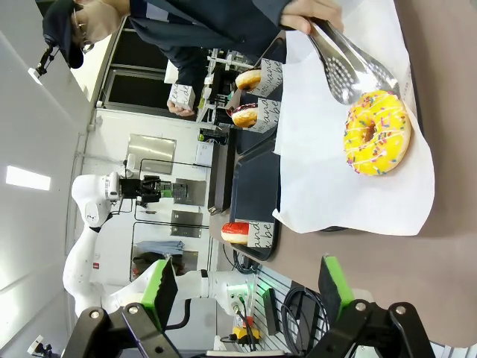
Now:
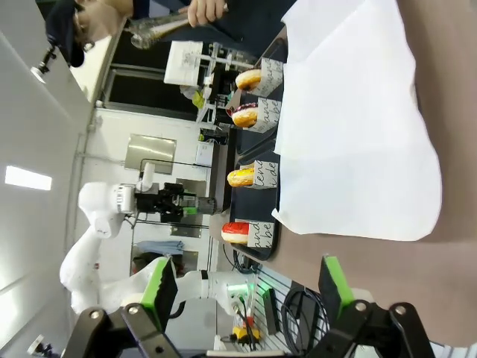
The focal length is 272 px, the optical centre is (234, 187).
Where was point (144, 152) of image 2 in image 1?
[143, 152]
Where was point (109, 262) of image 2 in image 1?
[110, 263]
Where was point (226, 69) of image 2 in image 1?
[226, 69]
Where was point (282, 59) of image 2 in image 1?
[281, 59]
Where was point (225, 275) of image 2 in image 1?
[225, 275]
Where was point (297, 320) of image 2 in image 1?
[297, 320]
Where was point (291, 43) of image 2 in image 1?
[289, 44]
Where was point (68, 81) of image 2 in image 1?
[68, 81]
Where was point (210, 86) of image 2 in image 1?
[210, 86]
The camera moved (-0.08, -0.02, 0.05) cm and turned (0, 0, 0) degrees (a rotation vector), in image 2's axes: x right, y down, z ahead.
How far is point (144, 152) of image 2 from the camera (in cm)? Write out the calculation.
In image 1: (143, 152)
Lens distortion: small
Corrected for the turn = (143, 152) rotated by (0, 0, 0) degrees = (143, 152)
Parallax in x = 143 - 144 = -1 px, too small to triangulate
Estimated depth ≈ 270.1 cm
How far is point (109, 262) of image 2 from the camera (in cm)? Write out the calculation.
In image 1: (110, 263)
Lens distortion: too large to triangulate
Estimated depth ≈ 251.7 cm
